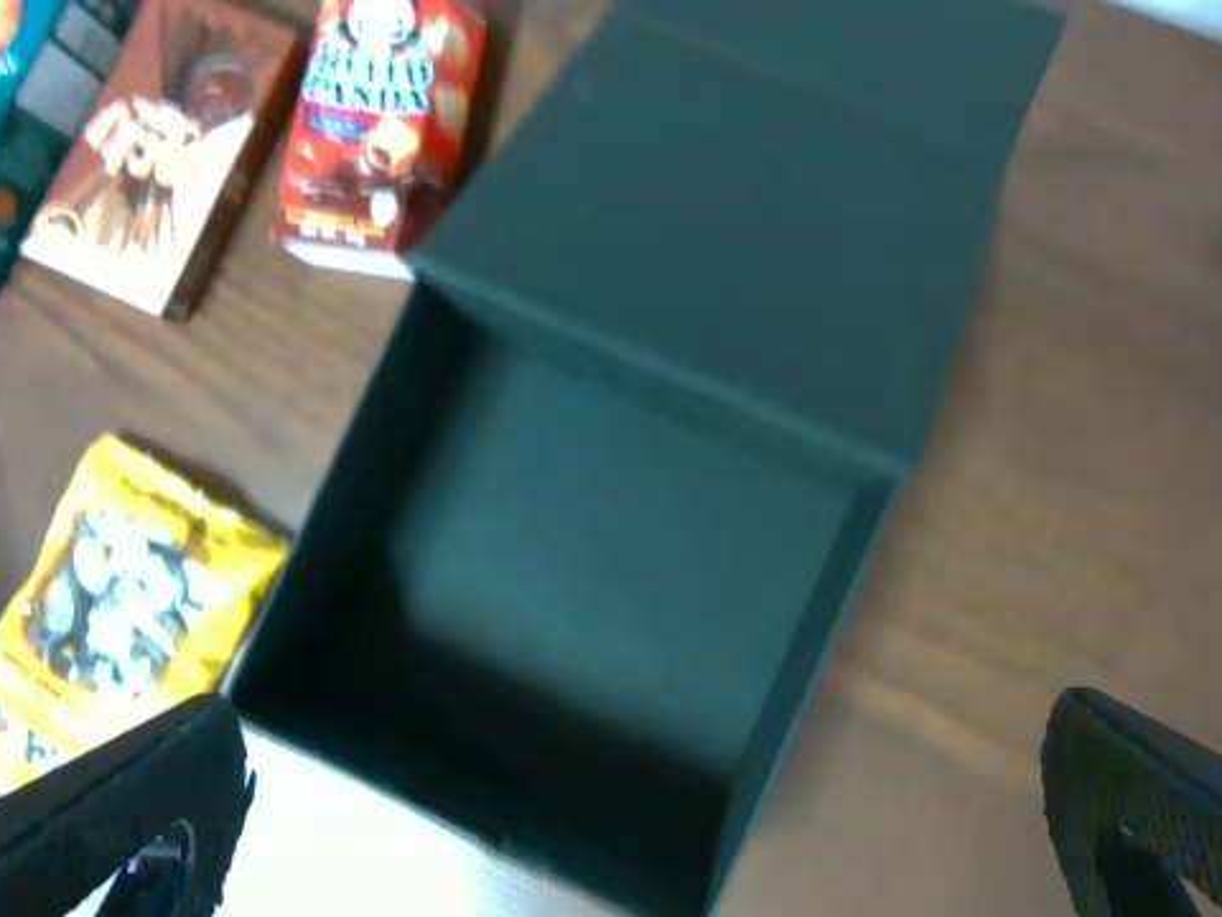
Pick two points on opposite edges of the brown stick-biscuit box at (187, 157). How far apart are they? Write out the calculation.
Physical span ≈ 7.8 cm
Opposite edges: (95, 111), (248, 187)
Span in the image = sqrt((248 - 95)^2 + (187 - 111)^2) = 171 px
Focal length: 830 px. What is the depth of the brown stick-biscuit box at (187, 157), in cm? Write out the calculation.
Depth = focal length * physical span / span in the image = 830 * 7.8 / 171 = 37.9 cm
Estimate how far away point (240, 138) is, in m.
0.382
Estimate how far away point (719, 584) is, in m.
0.369
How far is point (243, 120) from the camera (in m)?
0.382
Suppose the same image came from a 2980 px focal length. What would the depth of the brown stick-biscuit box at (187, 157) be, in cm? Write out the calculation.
Depth = focal length * physical span / span in the image = 2980 * 7.8 / 171 = 135.9 cm
